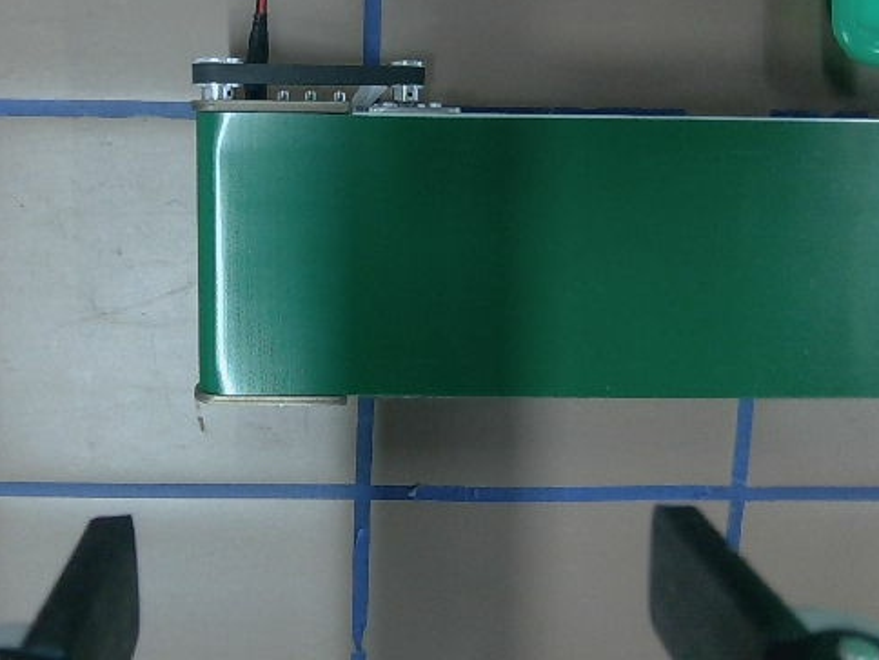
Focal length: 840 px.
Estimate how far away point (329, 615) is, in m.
0.547
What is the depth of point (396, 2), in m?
0.488
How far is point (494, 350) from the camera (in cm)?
44.4
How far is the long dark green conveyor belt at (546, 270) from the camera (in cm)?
44.1
